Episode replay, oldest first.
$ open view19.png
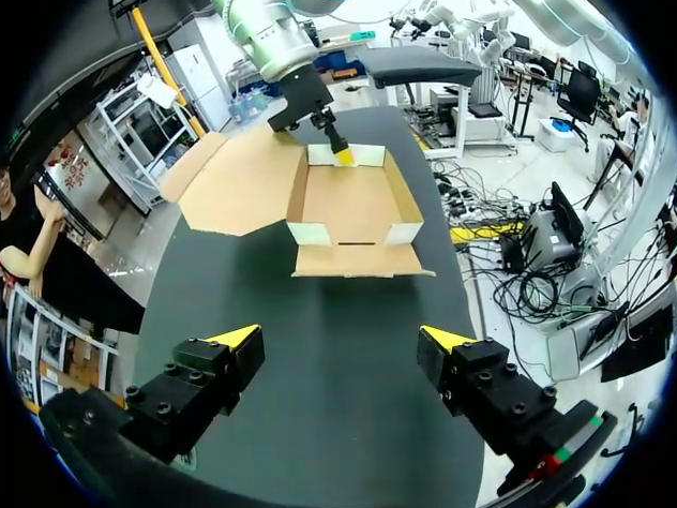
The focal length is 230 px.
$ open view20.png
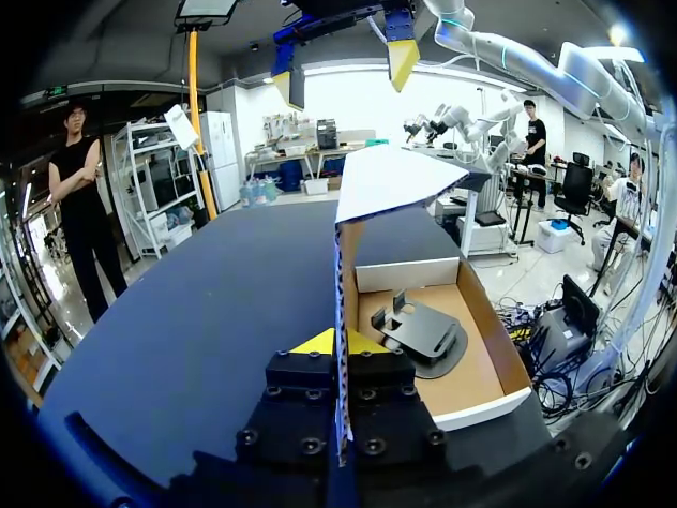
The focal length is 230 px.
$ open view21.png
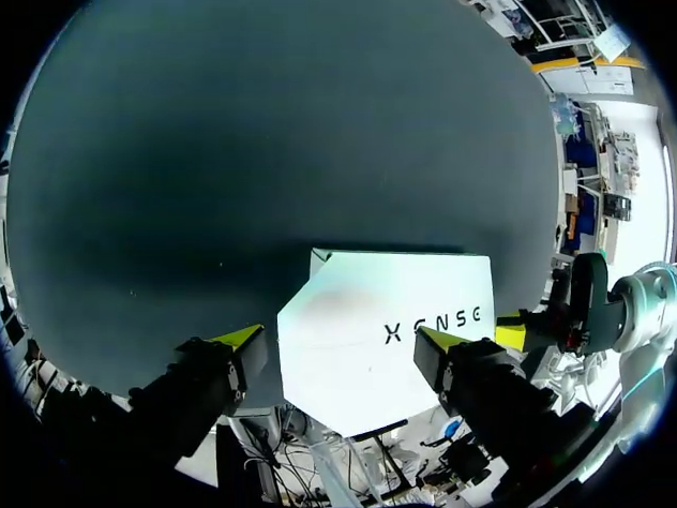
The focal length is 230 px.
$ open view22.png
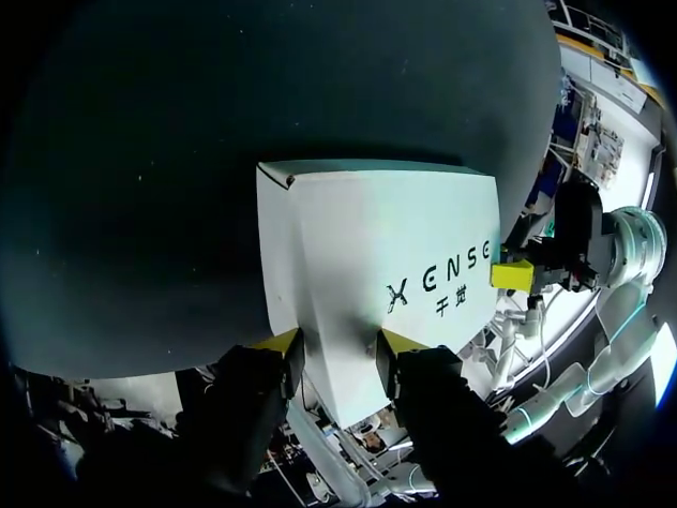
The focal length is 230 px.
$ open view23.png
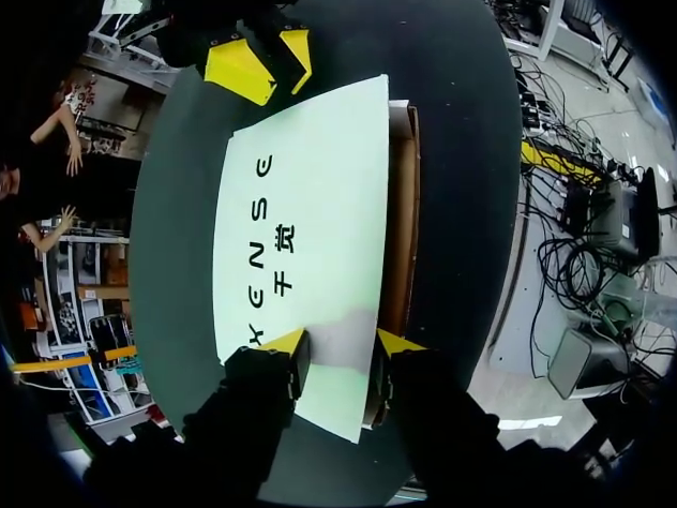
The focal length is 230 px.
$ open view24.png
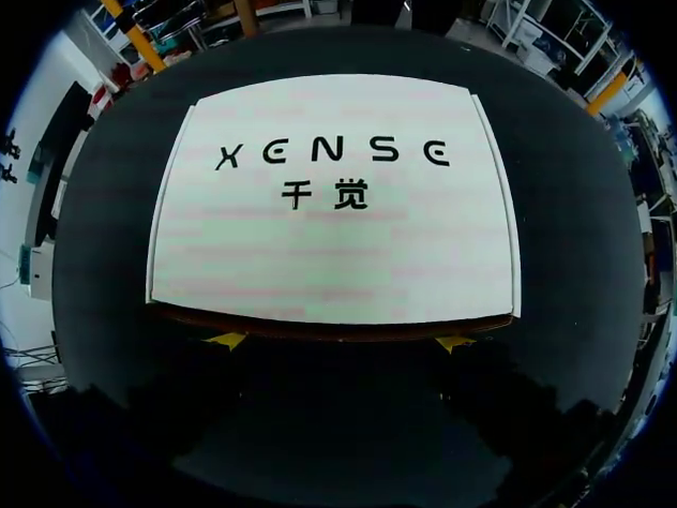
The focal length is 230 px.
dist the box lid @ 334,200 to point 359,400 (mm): 116
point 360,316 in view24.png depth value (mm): 80
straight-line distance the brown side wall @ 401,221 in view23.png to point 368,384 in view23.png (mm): 93
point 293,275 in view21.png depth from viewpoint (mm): 190
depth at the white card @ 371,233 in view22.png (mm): 95
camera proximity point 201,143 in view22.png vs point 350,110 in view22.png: point 201,143 in view22.png
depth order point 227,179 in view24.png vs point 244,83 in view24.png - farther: point 244,83 in view24.png
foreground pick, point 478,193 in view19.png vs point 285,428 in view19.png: point 285,428 in view19.png
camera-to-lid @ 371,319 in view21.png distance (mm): 170
